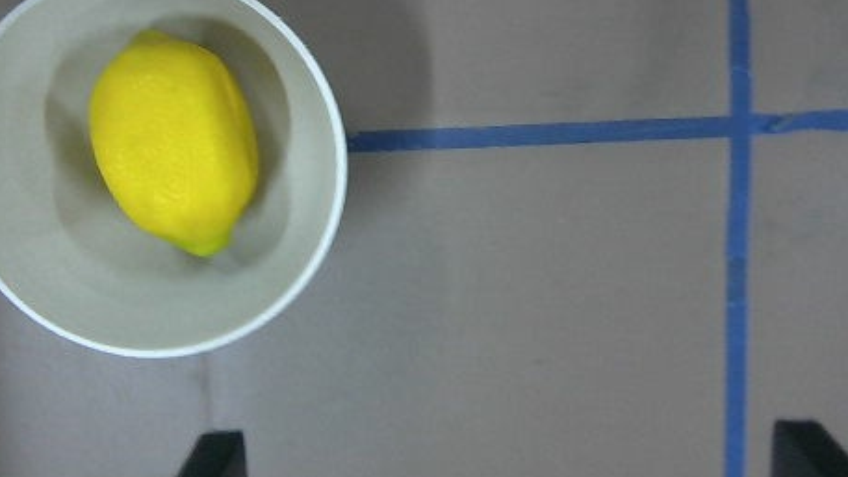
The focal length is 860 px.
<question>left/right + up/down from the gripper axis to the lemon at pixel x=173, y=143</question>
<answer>11.6 cm left / 3.4 cm up.</answer>
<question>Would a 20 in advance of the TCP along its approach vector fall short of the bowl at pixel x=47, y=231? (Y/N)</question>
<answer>N.</answer>
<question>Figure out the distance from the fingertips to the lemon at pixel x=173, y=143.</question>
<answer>21.7 cm.</answer>
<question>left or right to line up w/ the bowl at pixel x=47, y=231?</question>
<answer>Left.</answer>
